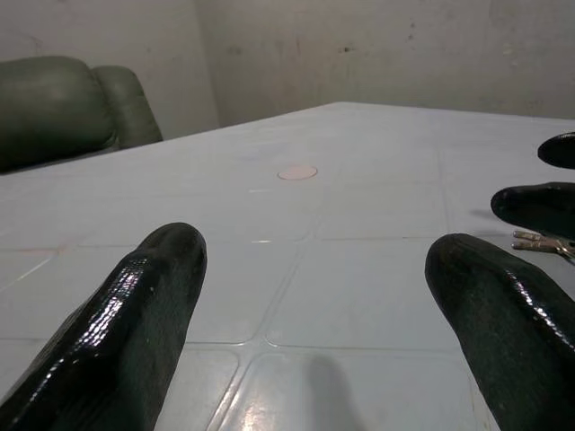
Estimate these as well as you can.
Query: Between the spot at (315, 401) and the spot at (365, 32), what's closest to the camera?
Result: The nearer one is the spot at (315, 401).
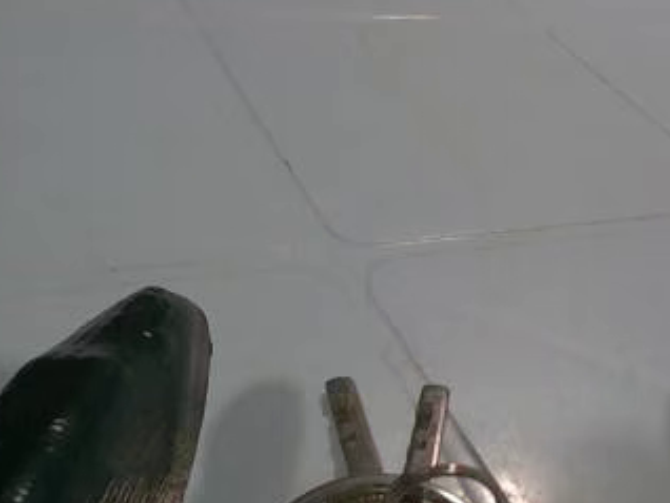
Query: Between the spot at (388, 302) and the spot at (447, 158), what's closest to the camera?
Result: The nearer one is the spot at (388, 302).
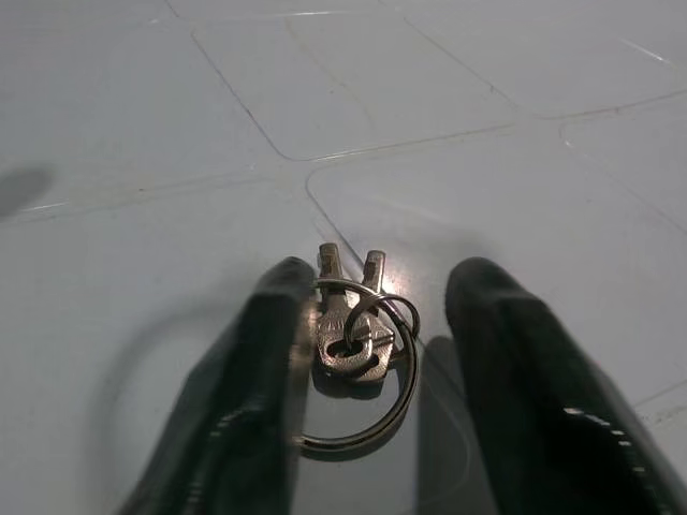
Query: Between the spot at (164, 237) and the spot at (296, 90), what's closest to the camera?
Result: The nearer one is the spot at (164, 237).
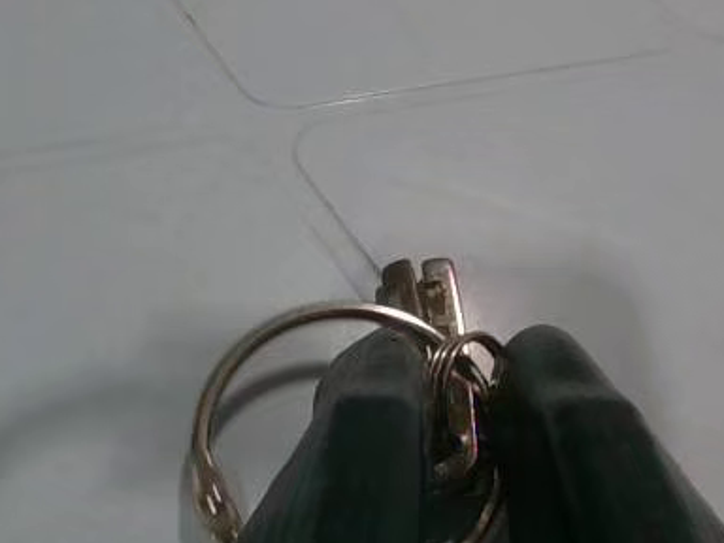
Query: Between the spot at (36, 70) and the spot at (445, 283), what's closest to the camera?
Result: The nearer one is the spot at (445, 283).
